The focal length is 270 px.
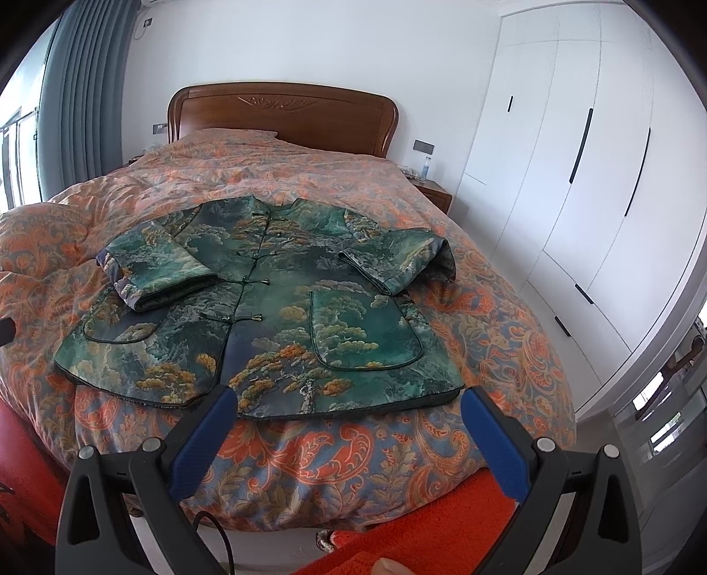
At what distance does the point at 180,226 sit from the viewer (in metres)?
0.497

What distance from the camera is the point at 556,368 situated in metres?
0.379

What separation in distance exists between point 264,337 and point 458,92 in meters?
2.418

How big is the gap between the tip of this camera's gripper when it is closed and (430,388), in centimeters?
17.2

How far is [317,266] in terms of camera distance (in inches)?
18.22

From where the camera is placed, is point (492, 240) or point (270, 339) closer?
point (270, 339)

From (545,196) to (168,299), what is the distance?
1734mm

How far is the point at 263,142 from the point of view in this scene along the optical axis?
145.5 centimetres

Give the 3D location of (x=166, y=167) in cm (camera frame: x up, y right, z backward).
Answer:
(68.6, -91.3, -100.2)

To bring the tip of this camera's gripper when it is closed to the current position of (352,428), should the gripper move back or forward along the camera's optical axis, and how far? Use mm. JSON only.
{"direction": "forward", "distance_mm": 132}

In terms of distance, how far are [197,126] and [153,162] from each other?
0.661m

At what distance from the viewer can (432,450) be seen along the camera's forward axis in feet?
0.806

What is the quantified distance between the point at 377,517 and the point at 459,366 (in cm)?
24.7

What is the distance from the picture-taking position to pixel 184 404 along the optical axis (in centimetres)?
21.4

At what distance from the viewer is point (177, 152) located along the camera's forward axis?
48.05 inches

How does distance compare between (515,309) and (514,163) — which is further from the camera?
(514,163)

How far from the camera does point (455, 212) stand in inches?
86.52

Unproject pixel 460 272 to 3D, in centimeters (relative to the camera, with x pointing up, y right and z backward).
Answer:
(7.2, 24.8, -56.9)

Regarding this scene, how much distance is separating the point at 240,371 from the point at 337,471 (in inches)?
5.56

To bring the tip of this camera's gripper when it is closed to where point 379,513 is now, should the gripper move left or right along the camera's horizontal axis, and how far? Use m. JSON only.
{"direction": "right", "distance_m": 0.032}

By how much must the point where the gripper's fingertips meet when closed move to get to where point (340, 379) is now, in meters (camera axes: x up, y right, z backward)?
(-0.043, -0.010, -0.152)

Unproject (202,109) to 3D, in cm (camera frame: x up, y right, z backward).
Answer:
(147.7, -111.4, -143.0)

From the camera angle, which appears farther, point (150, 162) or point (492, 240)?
point (492, 240)

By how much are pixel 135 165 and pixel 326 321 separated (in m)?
1.629

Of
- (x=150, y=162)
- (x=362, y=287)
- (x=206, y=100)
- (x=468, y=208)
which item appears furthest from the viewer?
(x=468, y=208)

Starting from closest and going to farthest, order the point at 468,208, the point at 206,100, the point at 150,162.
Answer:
the point at 150,162 < the point at 206,100 < the point at 468,208

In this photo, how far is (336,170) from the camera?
1236mm
